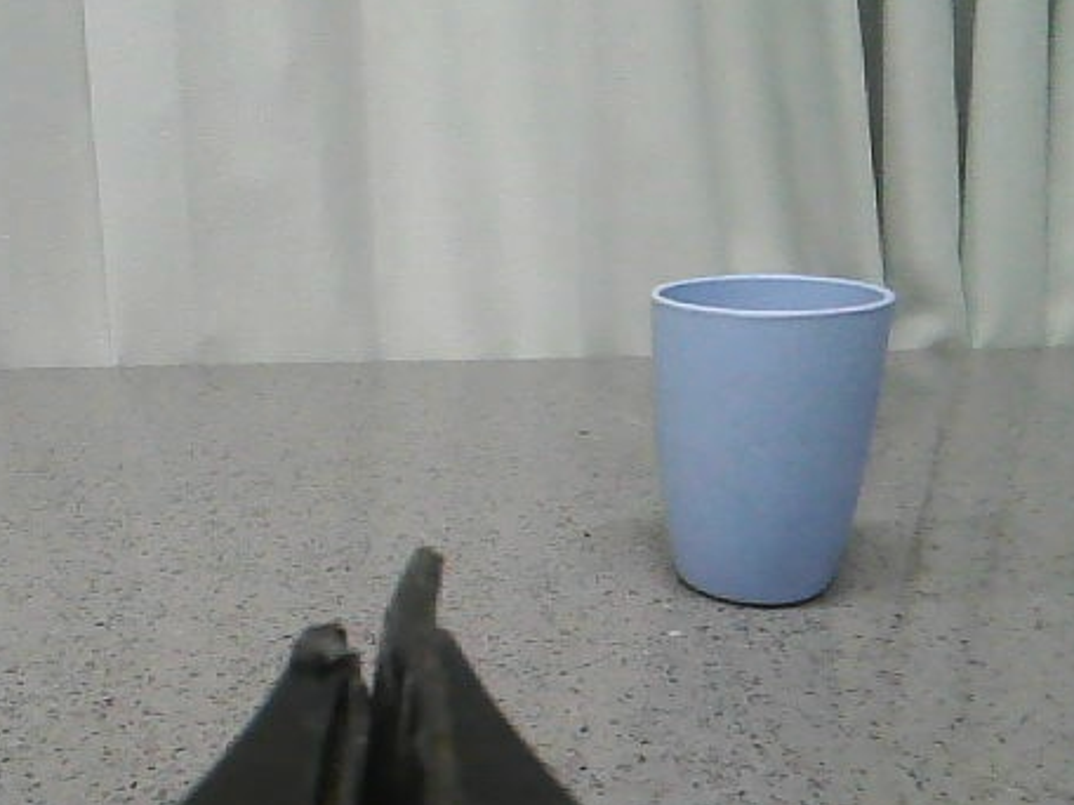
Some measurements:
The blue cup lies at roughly 374 millimeters from the camera.
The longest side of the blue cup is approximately 123 millimeters.
